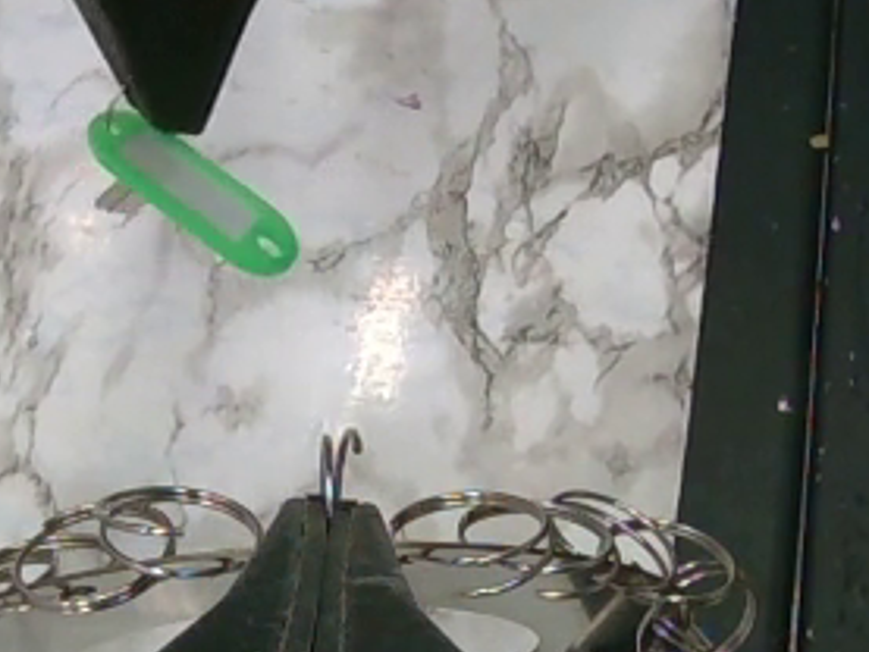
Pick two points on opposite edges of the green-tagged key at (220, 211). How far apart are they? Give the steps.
Real size ≈ 4.8 cm
Opposite edges: (95, 119), (289, 263)
Apparent size = √((289 - 95)² + (263 - 119)²) = 242 px
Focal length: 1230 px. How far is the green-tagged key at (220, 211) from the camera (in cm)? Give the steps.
Distance = focal length · real size / apparent size = 1230 · 4.8 / 242 = 24.4 cm
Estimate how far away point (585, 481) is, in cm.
37.4
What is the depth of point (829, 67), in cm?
43.4
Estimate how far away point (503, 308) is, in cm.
40.0
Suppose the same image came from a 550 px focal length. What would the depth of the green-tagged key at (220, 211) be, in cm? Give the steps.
Distance = focal length · real size / apparent size = 550 · 4.8 / 242 = 10.9 cm
